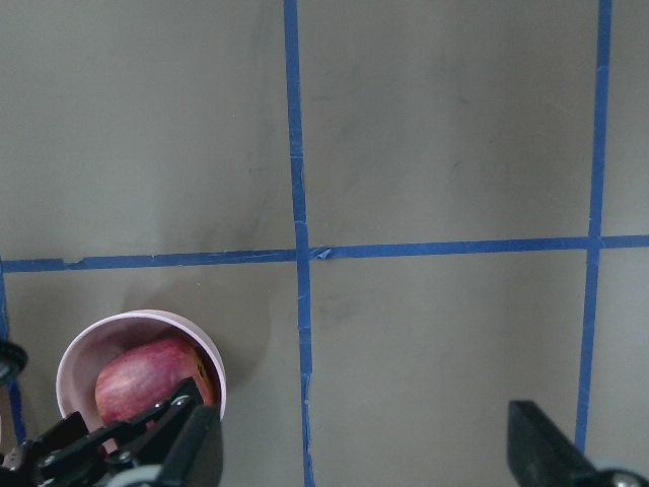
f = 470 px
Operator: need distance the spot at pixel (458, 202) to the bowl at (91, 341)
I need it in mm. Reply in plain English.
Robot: The spot at pixel (458, 202) and the bowl at (91, 341) sit about 292mm from each other.
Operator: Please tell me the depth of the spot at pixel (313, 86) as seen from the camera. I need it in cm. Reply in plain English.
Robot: The camera sees the spot at pixel (313, 86) at a depth of 34.9cm.
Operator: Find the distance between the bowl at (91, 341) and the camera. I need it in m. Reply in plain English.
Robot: The camera is separated from the bowl at (91, 341) by 0.339m.
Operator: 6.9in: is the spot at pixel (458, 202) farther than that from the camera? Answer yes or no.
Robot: Yes
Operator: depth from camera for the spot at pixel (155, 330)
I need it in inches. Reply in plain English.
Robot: From the viewpoint of this photo, the spot at pixel (155, 330) is 14.4in away.
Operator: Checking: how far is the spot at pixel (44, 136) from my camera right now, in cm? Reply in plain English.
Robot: In this image, the depth of the spot at pixel (44, 136) is roughly 35.1cm.
